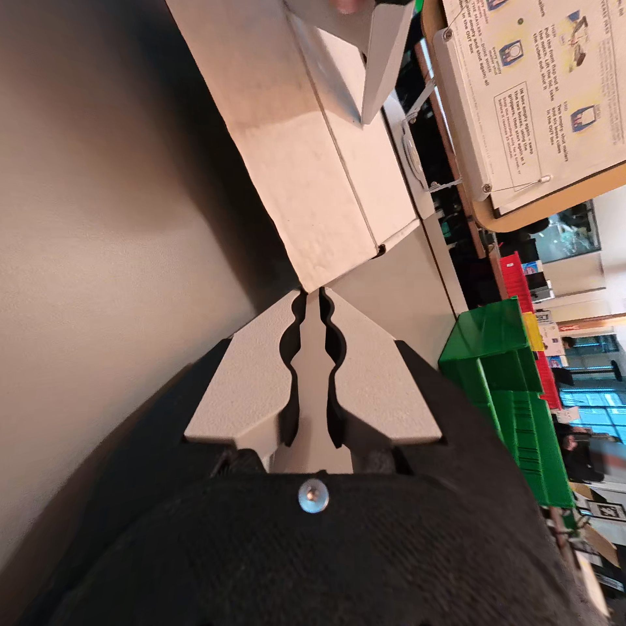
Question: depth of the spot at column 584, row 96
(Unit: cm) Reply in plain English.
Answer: That's 34.2 cm.

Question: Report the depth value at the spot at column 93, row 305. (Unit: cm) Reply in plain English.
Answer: About 8.6 cm from the camera.

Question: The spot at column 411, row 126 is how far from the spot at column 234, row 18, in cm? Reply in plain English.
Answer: Just about 181.3 cm.

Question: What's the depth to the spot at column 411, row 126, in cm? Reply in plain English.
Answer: It's about 152.1 cm away.

